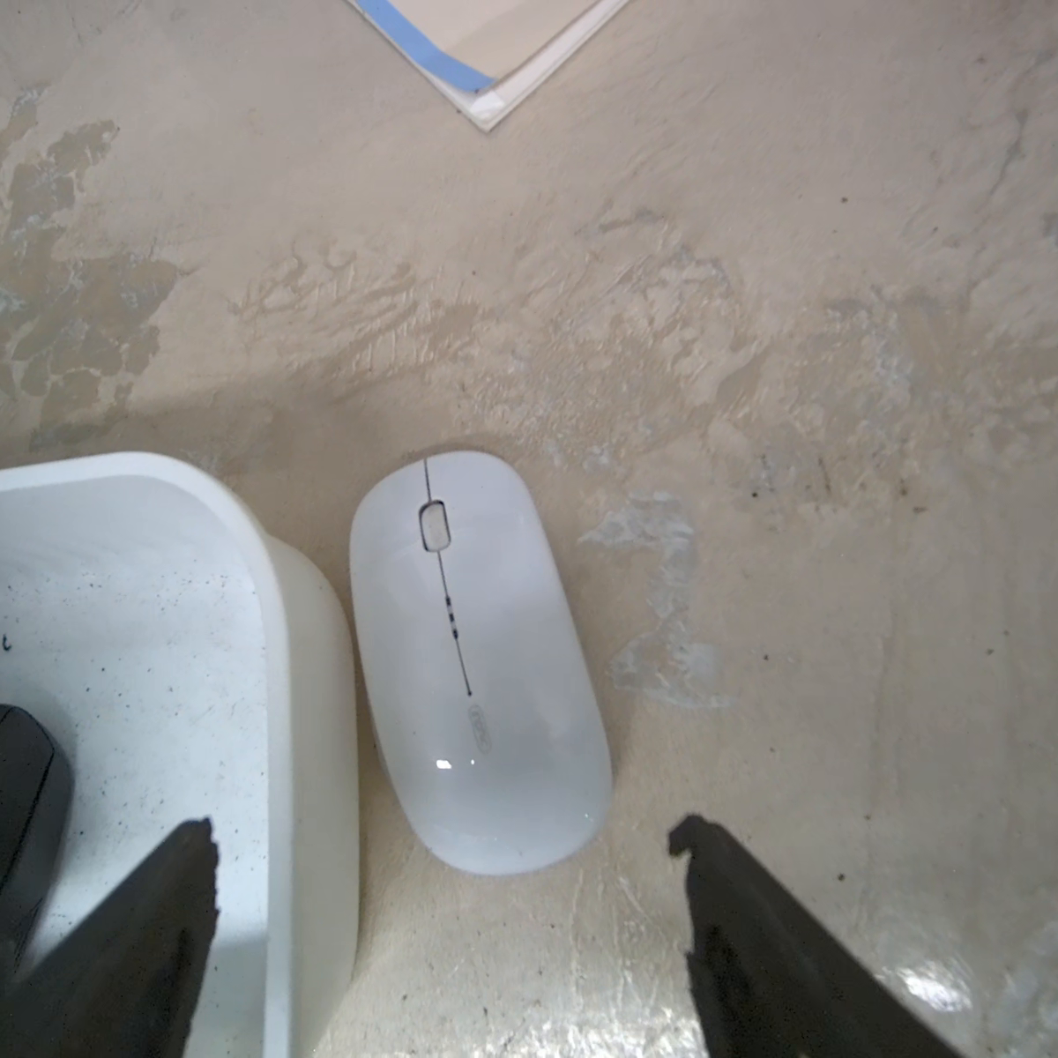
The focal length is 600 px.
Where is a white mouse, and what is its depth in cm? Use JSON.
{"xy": [485, 711], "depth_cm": 14.9}
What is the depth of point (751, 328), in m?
0.181
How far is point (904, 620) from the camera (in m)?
0.157
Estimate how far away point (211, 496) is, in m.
0.139
